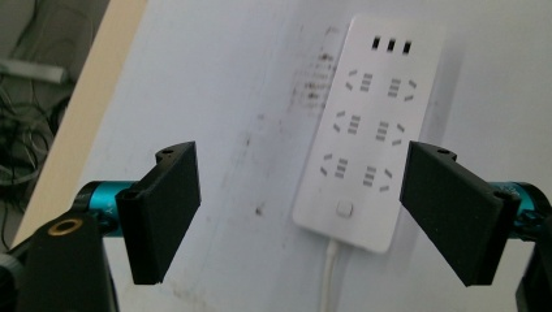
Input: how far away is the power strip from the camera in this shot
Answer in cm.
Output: Around 24.6cm
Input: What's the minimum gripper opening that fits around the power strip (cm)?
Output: Around 7.9cm
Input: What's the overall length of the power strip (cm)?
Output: Around 21.0cm
